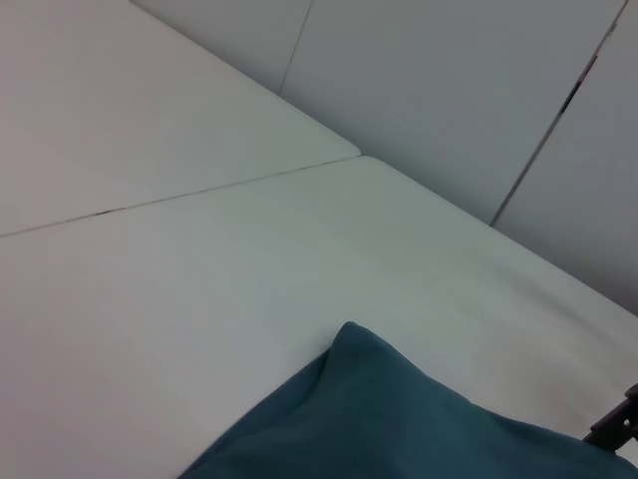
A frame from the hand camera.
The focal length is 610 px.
Let me know the depth of the table at pixel [177, 191]. Roughly is fine.
Answer:
Approximately 0.56 meters.
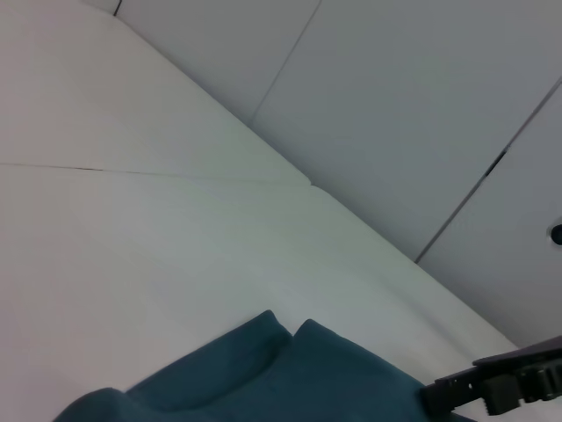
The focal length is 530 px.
Let me know the depth of the blue shirt at pixel [290, 378]. Roughly is fine.
Answer:
Approximately 0.37 meters.
